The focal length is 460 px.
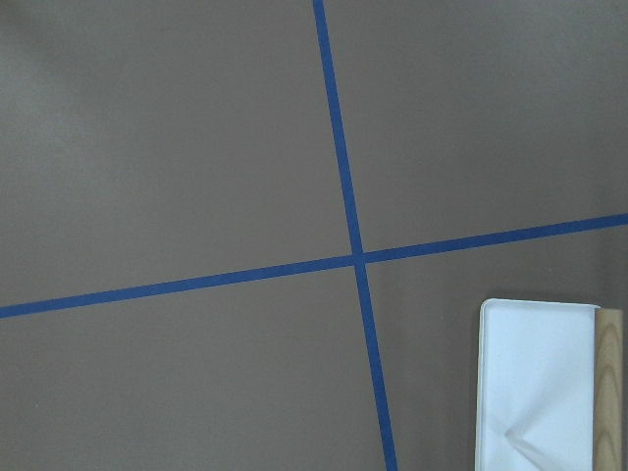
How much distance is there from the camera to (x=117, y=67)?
1.443 ft

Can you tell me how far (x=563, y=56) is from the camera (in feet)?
1.404

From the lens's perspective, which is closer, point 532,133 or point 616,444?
point 616,444

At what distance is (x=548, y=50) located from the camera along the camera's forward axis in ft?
1.407

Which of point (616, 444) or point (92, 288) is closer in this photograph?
point (616, 444)

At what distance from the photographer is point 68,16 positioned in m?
0.446

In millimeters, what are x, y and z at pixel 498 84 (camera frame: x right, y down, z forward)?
(173, -144, 427)

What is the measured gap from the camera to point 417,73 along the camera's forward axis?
431 mm

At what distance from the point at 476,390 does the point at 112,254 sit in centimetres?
35.2

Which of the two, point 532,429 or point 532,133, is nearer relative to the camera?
point 532,429

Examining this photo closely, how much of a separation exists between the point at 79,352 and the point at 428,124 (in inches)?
15.11

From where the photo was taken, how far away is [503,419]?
397 mm

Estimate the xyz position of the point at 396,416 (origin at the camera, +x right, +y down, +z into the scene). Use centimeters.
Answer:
(7.3, 15.8, 40.3)

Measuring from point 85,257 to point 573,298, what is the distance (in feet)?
1.463

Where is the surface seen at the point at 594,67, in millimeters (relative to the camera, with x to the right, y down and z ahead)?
(262, -160, 426)

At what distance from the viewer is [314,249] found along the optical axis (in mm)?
418

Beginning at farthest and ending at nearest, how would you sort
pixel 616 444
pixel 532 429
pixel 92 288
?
pixel 92 288 > pixel 532 429 > pixel 616 444

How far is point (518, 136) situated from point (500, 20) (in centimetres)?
11.5

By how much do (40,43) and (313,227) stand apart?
1.060 ft

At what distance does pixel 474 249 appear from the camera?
1.359 feet

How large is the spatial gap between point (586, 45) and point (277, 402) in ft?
1.439

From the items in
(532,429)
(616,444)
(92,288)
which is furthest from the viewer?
(92,288)

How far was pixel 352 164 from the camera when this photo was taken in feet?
1.393
